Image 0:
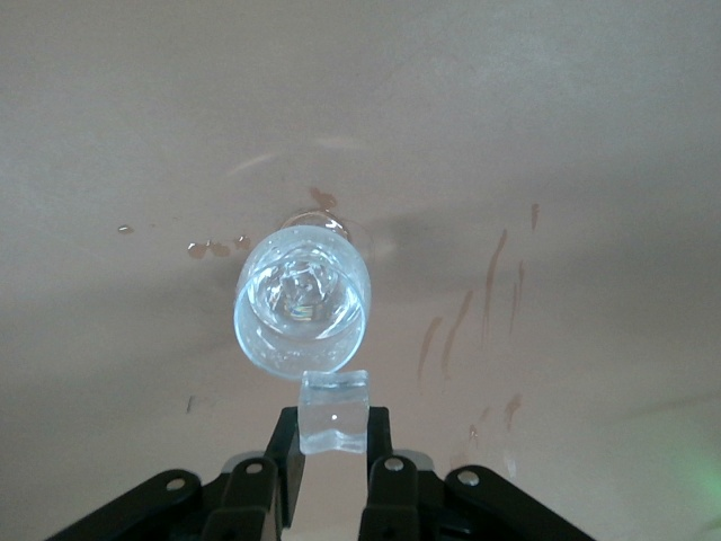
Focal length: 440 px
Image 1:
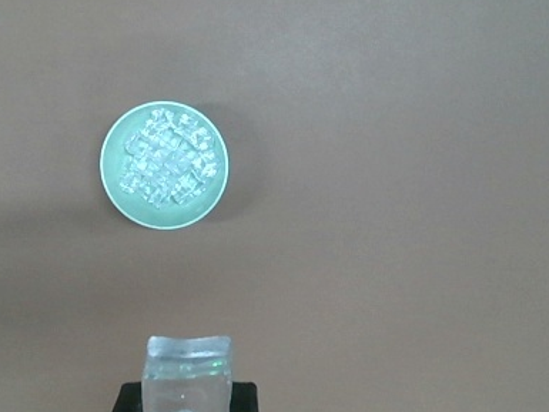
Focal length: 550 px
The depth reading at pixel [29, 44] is 582 mm.
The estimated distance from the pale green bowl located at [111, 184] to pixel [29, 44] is 181 mm.
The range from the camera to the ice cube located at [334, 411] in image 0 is 147 mm.
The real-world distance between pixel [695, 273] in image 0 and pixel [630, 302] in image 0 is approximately 70 mm.
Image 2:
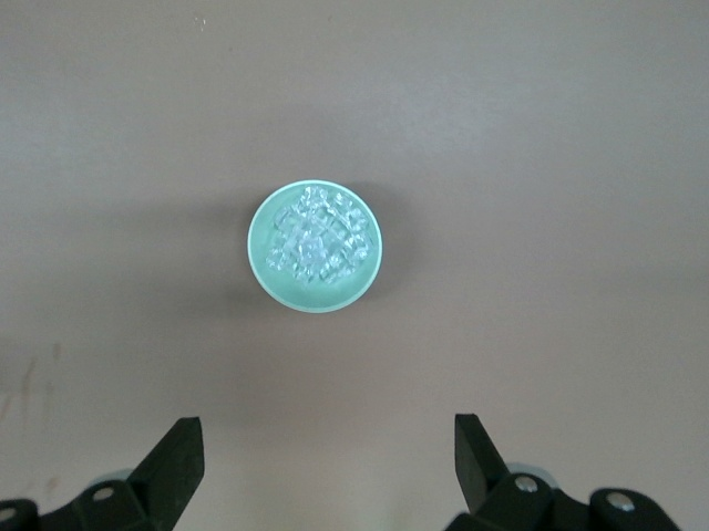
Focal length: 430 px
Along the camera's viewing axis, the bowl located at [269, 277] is 448 mm out.
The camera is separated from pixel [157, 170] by 459 mm.
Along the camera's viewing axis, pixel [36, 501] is 573 mm out.
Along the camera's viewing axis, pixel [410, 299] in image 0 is 416 mm out.
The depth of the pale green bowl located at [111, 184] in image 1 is 577 mm.
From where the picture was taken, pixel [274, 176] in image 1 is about 629 mm away.
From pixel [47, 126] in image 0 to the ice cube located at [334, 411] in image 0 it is 371 mm.
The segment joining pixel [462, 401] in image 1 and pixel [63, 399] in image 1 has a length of 493 mm.
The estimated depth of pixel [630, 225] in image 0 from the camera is 414 mm.
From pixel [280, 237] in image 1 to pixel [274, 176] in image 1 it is 72 mm.
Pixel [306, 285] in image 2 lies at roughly 463 mm from the camera.
